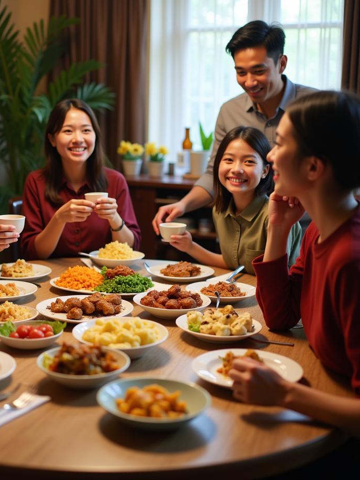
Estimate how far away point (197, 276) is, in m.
2.447
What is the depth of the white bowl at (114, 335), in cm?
171.7
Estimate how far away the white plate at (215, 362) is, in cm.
157.7
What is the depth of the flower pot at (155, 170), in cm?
489.5
